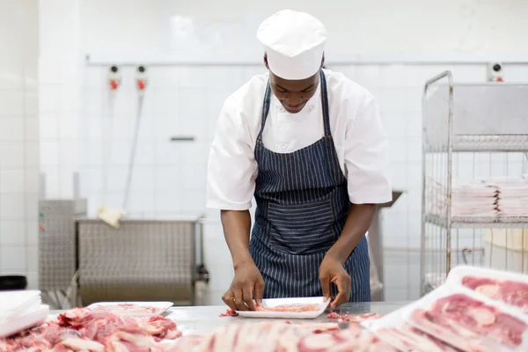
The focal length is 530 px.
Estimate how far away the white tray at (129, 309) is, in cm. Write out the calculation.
Endpoints: (85, 307), (171, 306)
Actual span: about 27.8 cm
Span in the image = sqrt((171 - 85)^2 + (307 - 306)^2) = 86 px
Depth = focal length * actual span / span in the image = 530 * 27.8 / 86 = 171.3 cm
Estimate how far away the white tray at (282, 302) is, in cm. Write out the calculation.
Endpoints: (236, 310), (327, 307)
Actual span: about 27.1 cm
Span in the image = sqrt((327 - 236)^2 + (310 - 307)^2) = 91 px
Depth = focal length * actual span / span in the image = 530 * 27.1 / 91 = 157.8 cm
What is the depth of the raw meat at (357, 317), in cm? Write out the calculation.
Endpoints: (326, 315), (378, 317)
Actual span: about 15.4 cm
Span in the image = sqrt((378 - 326)^2 + (317 - 315)^2) = 52 px
Depth = focal length * actual span / span in the image = 530 * 15.4 / 52 = 157.0 cm
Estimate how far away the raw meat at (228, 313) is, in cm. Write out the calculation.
Endpoints: (219, 314), (238, 314)
Actual span: about 5.9 cm
Span in the image = 238 - 219 = 19 px
Depth = focal length * actual span / span in the image = 530 * 5.9 / 19 = 164.6 cm
